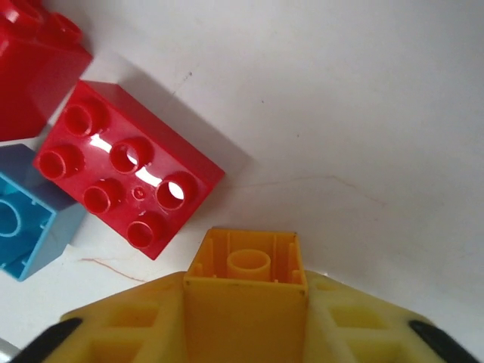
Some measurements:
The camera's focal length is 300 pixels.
Please determine how far apart the flat red lego at x=125, y=170 and the yellow-orange lego at x=246, y=272 are. approximately 44 millimeters
Teleop here, how wide is the flat red lego at x=125, y=170 so I can set the jaws? approximately 45 millimeters
Let me know the depth of the yellow-orange lego at x=246, y=272. approximately 83 millimeters
